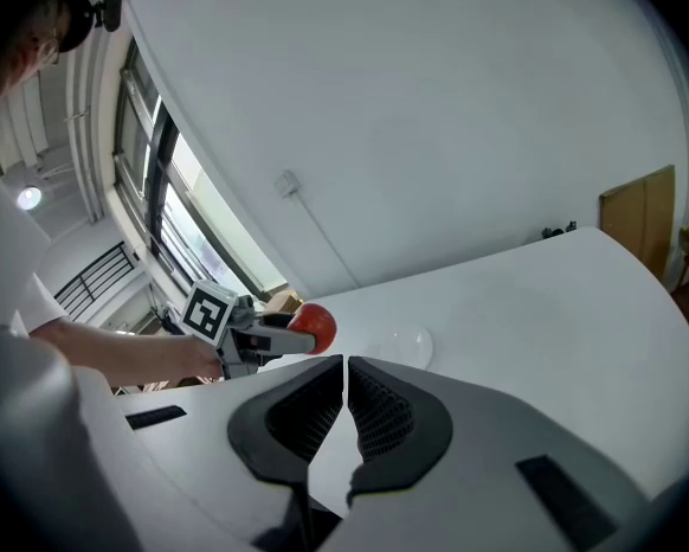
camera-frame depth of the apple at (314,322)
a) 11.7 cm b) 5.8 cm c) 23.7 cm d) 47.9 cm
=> c
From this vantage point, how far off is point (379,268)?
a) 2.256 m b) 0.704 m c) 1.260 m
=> b
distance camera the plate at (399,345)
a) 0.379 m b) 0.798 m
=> a
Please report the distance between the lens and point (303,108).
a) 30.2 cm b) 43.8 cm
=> b
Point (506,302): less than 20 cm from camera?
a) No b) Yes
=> a
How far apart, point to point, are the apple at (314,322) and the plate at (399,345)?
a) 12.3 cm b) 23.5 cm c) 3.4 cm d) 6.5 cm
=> b
